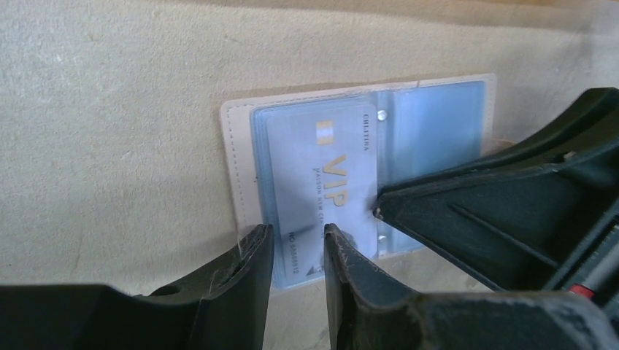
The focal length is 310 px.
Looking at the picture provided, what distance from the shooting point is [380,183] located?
0.574 ft

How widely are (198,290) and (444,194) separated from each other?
117 mm

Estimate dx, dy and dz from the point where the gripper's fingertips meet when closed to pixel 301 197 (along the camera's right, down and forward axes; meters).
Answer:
(0.001, -0.015, 0.012)

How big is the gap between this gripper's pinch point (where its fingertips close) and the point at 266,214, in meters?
0.020

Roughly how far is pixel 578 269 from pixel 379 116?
0.108 metres

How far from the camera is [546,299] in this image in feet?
0.106

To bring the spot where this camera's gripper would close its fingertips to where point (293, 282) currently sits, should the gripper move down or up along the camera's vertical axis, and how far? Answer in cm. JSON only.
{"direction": "down", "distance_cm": 3.3}

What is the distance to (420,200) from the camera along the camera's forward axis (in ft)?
0.495

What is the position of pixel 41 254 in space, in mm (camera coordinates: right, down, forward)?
(-111, 31, 126)

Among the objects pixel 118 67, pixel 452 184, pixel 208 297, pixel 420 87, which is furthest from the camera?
pixel 420 87

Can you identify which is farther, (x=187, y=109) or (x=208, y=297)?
(x=187, y=109)

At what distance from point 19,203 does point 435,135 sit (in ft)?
0.645

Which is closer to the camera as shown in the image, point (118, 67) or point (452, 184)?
point (118, 67)

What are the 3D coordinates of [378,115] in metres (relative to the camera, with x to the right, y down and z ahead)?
(0.034, -0.033, 0.164)

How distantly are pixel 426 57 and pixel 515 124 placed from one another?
0.088 m

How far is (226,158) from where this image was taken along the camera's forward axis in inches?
5.61

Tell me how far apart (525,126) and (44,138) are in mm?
260

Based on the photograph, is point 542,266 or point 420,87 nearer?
point 542,266

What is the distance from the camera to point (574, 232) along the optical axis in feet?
0.419

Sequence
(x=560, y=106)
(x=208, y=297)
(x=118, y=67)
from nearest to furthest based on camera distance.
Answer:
(x=208, y=297)
(x=118, y=67)
(x=560, y=106)

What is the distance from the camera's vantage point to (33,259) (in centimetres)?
12.6

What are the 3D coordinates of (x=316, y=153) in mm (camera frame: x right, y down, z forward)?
(1, -12, 157)

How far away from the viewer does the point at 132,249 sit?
5.46 inches

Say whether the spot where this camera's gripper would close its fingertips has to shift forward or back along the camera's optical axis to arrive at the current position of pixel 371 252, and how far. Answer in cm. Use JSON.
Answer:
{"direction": "forward", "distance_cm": 3.7}

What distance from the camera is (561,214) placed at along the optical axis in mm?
134

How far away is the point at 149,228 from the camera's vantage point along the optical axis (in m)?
0.139

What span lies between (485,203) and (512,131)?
93 millimetres
